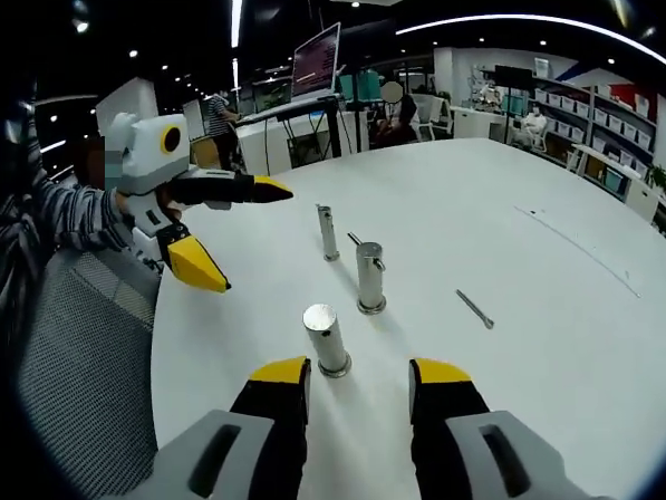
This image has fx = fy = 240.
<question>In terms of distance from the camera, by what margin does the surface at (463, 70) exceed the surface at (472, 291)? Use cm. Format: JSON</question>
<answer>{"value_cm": 347.6}</answer>
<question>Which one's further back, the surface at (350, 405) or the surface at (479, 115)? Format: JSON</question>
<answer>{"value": "surface at (479, 115)"}</answer>
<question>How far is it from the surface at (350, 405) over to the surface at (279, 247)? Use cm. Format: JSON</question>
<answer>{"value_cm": 21.5}</answer>
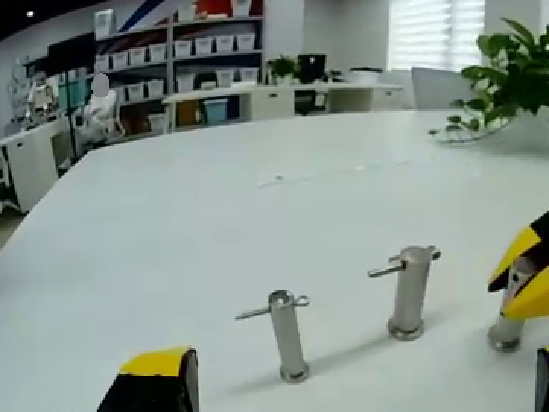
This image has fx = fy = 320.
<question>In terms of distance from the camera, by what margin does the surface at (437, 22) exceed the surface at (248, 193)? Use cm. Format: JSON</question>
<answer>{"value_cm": 239.5}</answer>
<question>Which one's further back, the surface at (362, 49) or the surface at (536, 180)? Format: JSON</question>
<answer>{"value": "surface at (362, 49)"}</answer>
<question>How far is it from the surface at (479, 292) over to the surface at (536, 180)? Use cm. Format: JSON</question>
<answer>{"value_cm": 38.9}</answer>
